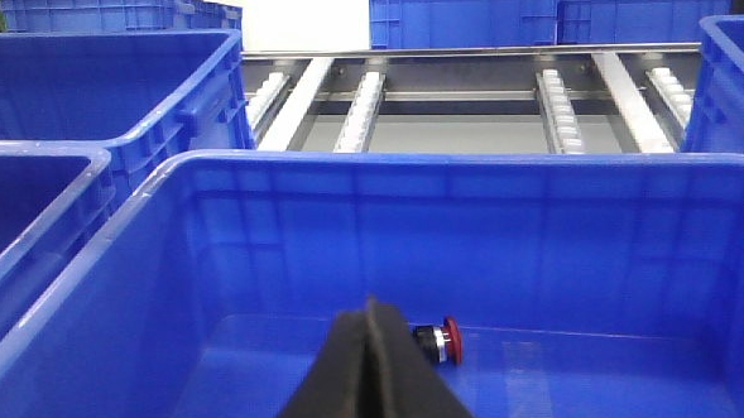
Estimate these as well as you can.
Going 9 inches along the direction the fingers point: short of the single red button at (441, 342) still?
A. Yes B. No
A
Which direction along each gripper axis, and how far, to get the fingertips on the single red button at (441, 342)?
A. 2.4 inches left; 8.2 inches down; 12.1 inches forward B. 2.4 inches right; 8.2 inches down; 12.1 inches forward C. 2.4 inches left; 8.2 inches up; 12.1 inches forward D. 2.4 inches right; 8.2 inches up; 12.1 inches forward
B
